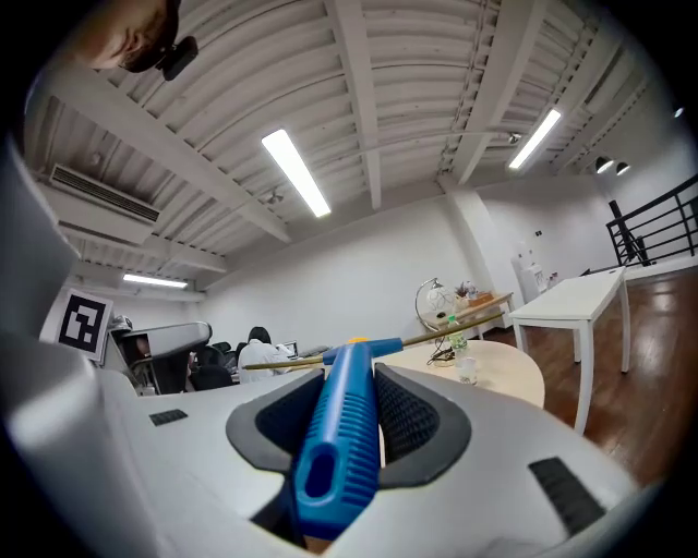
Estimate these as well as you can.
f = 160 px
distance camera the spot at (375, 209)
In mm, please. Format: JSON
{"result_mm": 2832}
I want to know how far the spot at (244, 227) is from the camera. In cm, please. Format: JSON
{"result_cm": 254.3}
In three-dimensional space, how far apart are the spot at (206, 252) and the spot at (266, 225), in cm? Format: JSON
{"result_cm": 167.2}
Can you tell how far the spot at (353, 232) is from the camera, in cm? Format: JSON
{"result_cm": 289.9}
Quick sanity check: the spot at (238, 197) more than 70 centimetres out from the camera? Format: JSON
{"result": true}
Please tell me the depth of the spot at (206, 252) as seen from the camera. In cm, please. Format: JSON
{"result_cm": 266.2}
